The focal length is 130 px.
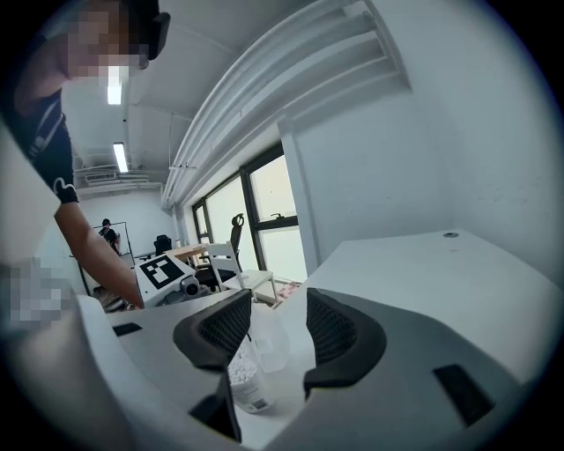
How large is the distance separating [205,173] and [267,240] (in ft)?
4.994

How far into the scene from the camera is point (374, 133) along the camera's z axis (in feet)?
2.063

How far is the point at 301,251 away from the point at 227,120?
1.566 meters

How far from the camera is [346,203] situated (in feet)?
2.706

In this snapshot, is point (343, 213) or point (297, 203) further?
point (297, 203)

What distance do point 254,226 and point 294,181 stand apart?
100.0 cm

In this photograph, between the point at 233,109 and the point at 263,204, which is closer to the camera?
the point at 233,109

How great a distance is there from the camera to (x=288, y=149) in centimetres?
98.9

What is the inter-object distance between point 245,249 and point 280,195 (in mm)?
1084

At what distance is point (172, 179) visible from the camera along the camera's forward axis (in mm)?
1789

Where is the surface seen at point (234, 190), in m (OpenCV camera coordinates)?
(-0.749, -0.515, 2.019)

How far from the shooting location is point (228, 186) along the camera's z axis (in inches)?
82.86

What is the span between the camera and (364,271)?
1.114 feet

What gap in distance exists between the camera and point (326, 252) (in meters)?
0.964

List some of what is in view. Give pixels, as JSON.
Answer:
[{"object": "container", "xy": [245, 384]}, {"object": "clear lid", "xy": [268, 339]}]

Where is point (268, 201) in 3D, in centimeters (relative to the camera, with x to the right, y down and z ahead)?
(-16.8, -27.1, 163.5)

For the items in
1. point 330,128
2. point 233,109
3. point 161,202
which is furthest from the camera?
point 161,202

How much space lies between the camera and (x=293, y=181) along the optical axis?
100.9 centimetres
